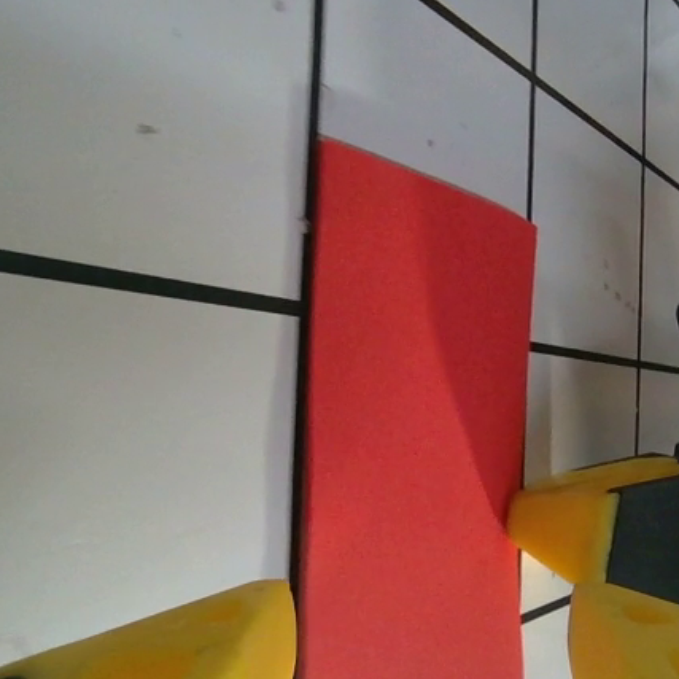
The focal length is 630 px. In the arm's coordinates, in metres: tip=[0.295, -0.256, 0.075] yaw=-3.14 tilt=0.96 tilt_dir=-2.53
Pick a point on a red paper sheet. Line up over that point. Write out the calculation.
Red paper sheet: pixel (411, 657)
Spot straight below the gripper: (199, 545)
Error right in the picture ≈ 0.066 m
Error up in the picture ≈ -0.043 m
Picture right, in the arm's axes = (cos(yaw), sin(yaw)) = (cos(-3.14), sin(-3.14)) = (-1.000, -0.002)
Picture up, in the arm's axes = (-sin(yaw), cos(yaw)) = (0.002, -1.000)
Move = error right × picture right + error up × picture up = 0.066 × (-1.000, -0.002) + (-0.043) × (0.002, -1.000) = (-0.066, 0.043) m
Target = tip + move = (0.295, -0.256) + (-0.066, 0.043) = (0.229, -0.213) m
Length of the move = √((-0.066)² + 0.043²) = 0.079 m
Lined up already (within 0.02 m)? 0.079 ≥ 0.02, so no
